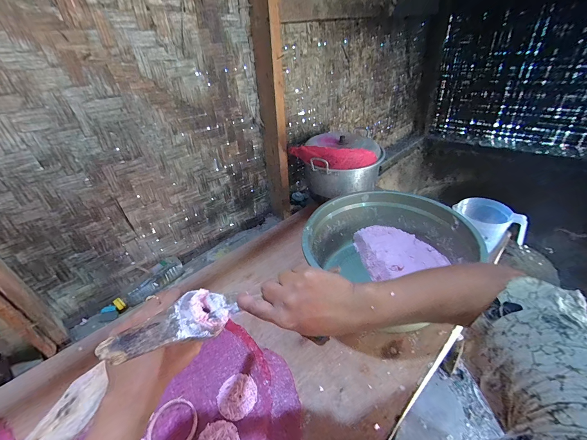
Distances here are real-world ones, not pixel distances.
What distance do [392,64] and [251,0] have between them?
91.0 cm

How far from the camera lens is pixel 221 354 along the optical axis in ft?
1.953

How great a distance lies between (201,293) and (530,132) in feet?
6.312

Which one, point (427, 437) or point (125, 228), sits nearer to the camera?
point (125, 228)

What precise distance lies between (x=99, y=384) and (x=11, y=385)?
1.676ft

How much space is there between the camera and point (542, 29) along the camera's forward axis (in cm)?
116.7

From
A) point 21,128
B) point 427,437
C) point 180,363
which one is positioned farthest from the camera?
point 427,437

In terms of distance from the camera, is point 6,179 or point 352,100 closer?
point 6,179

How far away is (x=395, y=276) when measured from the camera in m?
0.694

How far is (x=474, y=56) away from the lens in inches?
58.89

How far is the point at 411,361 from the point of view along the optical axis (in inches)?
22.15

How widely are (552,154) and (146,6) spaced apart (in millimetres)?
1976

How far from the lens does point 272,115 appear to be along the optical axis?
2.997 ft

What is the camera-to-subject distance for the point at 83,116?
642mm

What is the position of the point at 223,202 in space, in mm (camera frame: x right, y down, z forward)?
(-276, -68, 1028)

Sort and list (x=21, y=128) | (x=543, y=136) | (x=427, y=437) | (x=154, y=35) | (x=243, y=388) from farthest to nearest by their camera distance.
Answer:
(x=543, y=136), (x=427, y=437), (x=154, y=35), (x=21, y=128), (x=243, y=388)

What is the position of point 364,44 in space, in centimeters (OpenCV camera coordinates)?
(32.5, -80.1, 119.6)

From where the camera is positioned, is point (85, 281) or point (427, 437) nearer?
point (85, 281)

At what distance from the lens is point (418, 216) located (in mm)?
767

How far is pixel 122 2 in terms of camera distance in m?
0.600

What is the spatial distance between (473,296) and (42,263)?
97.4 centimetres

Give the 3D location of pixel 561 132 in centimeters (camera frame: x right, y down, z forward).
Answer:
(141.9, -46.1, 138.3)

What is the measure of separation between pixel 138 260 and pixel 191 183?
31.3 cm
